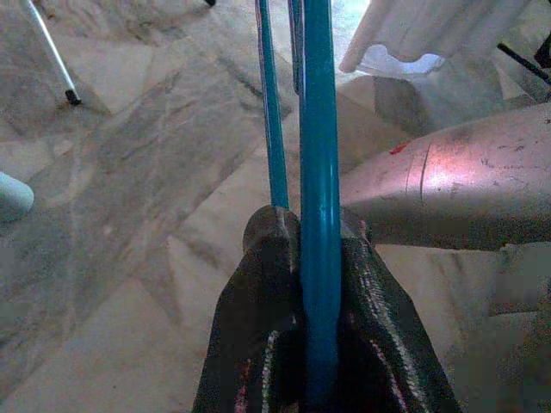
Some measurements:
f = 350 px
The range from the camera to the blue bar at pixel [321, 172] is 6.3 cm.
The surface at [173, 126] lies at a distance from the blue bar at pixel [321, 172] of about 84.9 cm.
Measured from the camera, the surface at [417, 97] is 105.1 cm away.
From the lens, the surface at [201, 39] is about 96.5 cm away.
As the crow flies, the surface at [461, 335] to the surface at [417, 97] is 67.5 cm.
Checking the surface at [59, 257] against the surface at [120, 27], the farther from the camera turns out to be the surface at [120, 27].
Looking through the camera, the surface at [173, 126] is about 85.0 cm away.
From the lens, the surface at [461, 335] is about 85.1 cm away.
